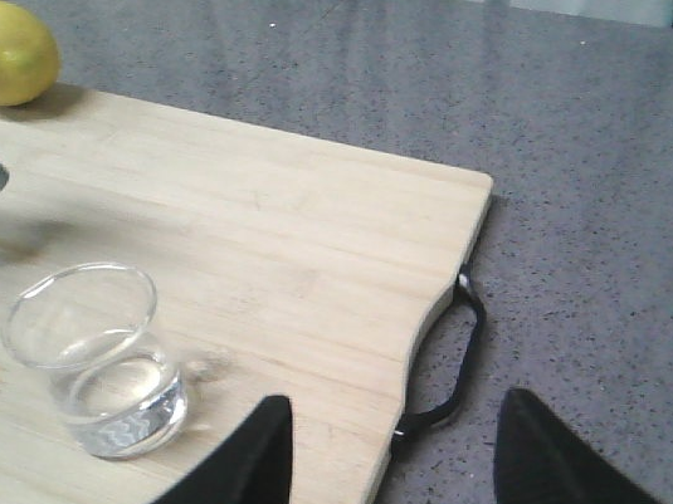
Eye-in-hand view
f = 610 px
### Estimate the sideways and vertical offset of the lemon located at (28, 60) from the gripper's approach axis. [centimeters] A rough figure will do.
23 cm left, 6 cm up

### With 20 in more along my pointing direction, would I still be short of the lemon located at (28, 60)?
no

